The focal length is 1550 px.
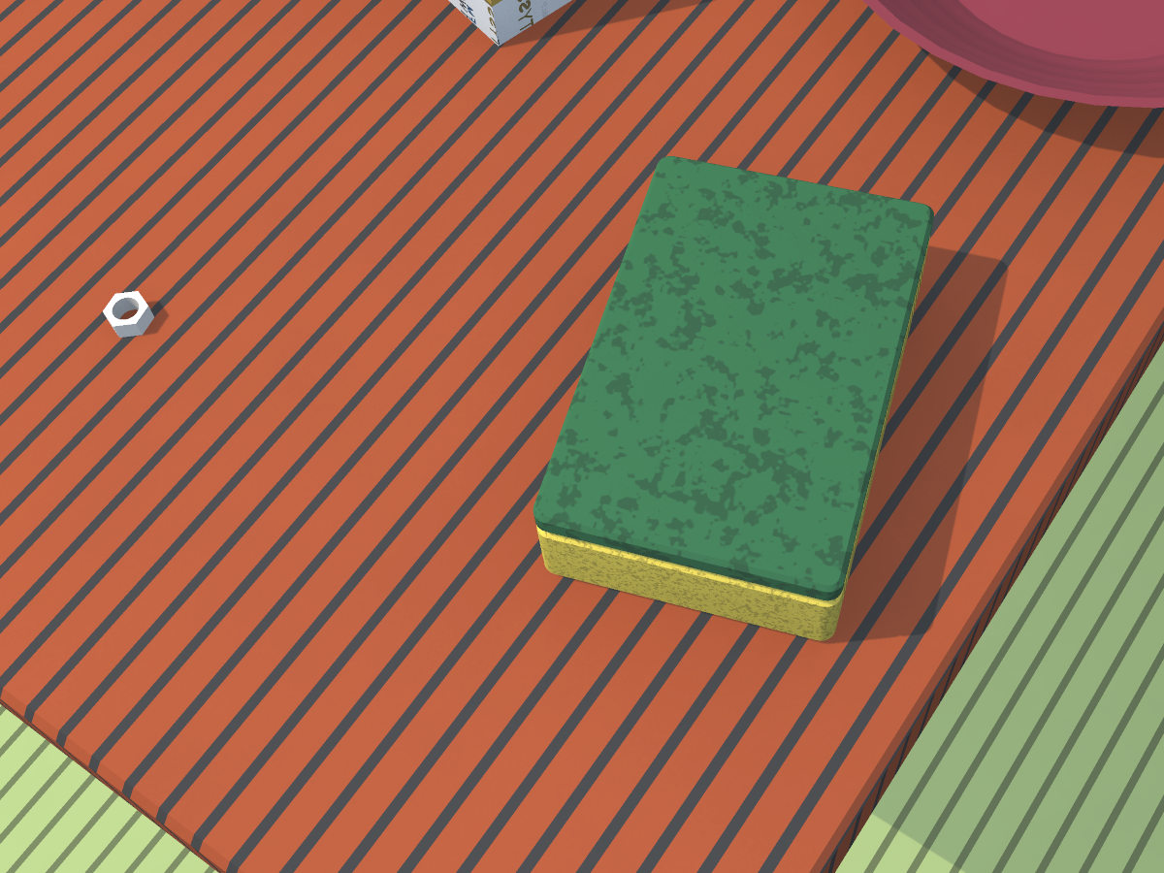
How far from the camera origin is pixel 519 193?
1.267 ft

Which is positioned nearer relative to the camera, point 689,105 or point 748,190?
point 748,190

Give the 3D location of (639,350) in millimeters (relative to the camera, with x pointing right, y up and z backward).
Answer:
(12, 18, -328)

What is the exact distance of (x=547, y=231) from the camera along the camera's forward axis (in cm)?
38.0

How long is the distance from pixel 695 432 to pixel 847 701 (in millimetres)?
63

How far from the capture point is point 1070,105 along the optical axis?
1.272 feet

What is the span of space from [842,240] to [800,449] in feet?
0.176

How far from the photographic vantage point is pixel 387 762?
314 millimetres

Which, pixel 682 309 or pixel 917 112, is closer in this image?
pixel 682 309

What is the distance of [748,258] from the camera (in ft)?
1.108

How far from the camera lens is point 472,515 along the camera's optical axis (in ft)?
1.120

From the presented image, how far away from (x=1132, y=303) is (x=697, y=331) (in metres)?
0.106

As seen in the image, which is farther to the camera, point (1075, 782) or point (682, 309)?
point (1075, 782)

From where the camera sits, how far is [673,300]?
0.333 m

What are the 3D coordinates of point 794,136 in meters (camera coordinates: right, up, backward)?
(0.054, 0.076, -0.389)

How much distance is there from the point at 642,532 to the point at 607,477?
0.047 feet

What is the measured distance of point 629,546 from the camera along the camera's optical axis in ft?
1.008

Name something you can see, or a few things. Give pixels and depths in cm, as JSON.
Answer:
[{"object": "nut", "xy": [125, 306], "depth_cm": 37.5}]
